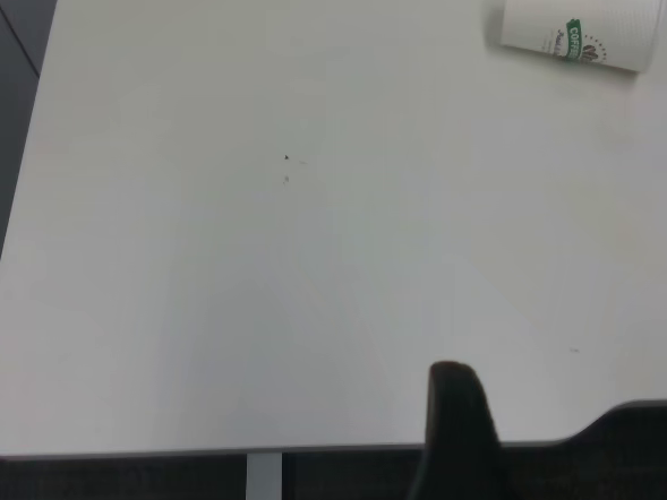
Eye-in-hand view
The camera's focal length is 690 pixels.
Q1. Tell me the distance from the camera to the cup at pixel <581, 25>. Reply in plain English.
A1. The distance from the camera to the cup at pixel <581, 25> comes out to 54.9 cm.

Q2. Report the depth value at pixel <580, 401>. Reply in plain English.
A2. Pixel <580, 401> lies at roughly 46.8 cm from the camera.

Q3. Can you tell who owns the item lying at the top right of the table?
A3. I can't tell from the photo who owns it.

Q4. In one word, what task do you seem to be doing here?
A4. Grasping

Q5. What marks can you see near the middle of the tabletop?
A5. A few small dark specks

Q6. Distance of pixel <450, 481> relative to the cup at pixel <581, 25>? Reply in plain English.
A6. A string stretched from the cup at pixel <581, 25> to pixel <450, 481> would measure 53.7 cm.

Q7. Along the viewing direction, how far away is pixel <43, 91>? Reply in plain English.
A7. The distance from the camera to pixel <43, 91> comes out to 59.2 cm.

